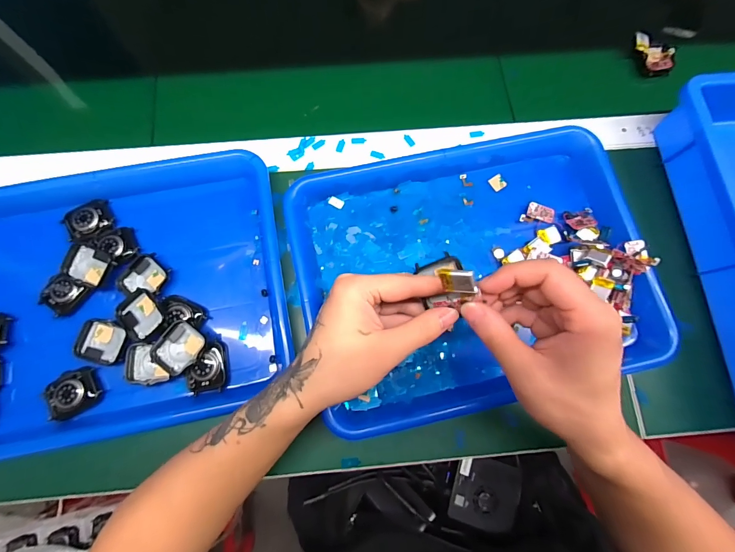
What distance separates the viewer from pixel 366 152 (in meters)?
0.38

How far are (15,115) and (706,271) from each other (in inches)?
46.42

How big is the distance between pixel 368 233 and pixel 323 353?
0.525 feet

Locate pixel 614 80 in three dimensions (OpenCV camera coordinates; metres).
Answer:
(0.315, -0.249, 0.431)

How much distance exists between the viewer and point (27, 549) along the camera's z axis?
526 mm

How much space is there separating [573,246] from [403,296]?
211mm

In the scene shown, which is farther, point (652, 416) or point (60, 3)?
point (60, 3)

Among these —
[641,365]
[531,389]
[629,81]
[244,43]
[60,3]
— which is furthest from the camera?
[244,43]

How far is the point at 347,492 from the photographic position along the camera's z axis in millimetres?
406

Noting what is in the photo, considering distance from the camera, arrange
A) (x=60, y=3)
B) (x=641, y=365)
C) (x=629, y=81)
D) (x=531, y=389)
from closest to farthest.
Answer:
(x=531, y=389) < (x=641, y=365) < (x=629, y=81) < (x=60, y=3)

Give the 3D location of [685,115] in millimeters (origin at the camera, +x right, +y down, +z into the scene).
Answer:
(310, -157, 330)

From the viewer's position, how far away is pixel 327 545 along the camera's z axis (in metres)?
0.41

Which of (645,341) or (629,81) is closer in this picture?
(645,341)

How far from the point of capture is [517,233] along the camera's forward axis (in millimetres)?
349

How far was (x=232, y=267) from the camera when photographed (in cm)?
34.3

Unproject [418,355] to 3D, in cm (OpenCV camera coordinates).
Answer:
(4.9, 7.7, 32.4)

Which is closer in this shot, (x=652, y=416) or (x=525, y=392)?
(x=525, y=392)

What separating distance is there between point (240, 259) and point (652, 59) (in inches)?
20.86

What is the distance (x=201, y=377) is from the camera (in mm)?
308

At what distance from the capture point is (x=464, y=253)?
1.139 feet

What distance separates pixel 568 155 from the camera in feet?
1.18

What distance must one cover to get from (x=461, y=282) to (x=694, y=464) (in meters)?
1.25

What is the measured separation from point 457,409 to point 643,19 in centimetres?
129.9
